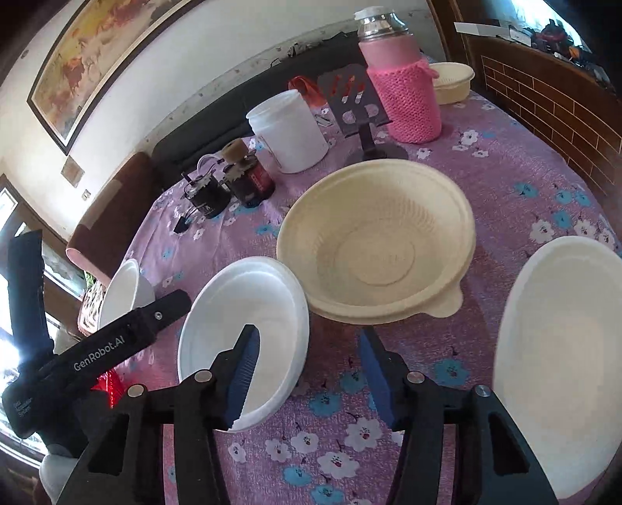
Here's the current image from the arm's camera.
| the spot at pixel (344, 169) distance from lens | 8 inches |
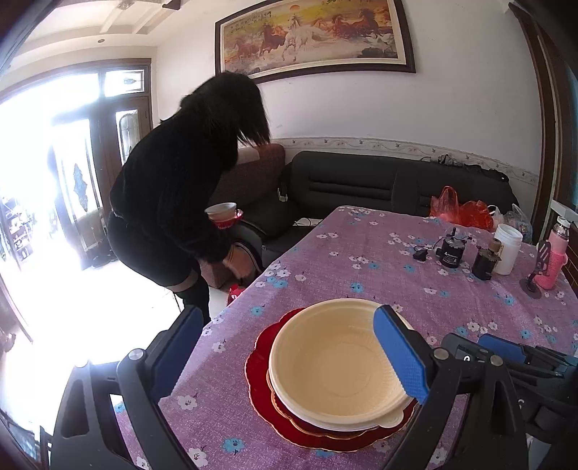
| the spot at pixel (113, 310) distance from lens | 52 inches |
